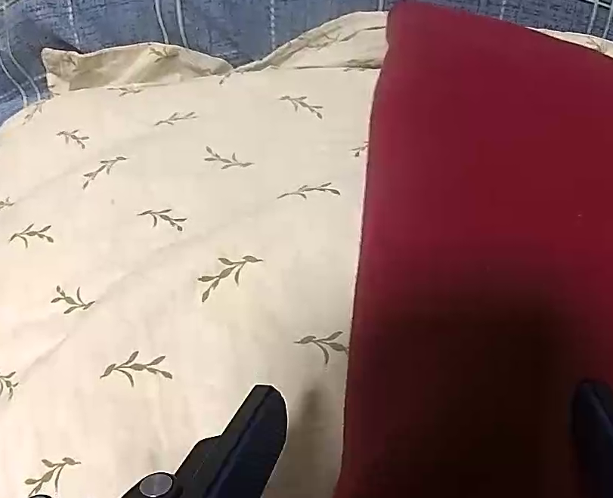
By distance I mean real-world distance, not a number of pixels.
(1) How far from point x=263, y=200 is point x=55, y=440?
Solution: 13.3 centimeters
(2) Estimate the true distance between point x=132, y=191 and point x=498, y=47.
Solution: 19.3 centimeters
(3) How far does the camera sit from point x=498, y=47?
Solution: 19.7 centimeters
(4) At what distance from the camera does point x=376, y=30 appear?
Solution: 27.4 centimeters
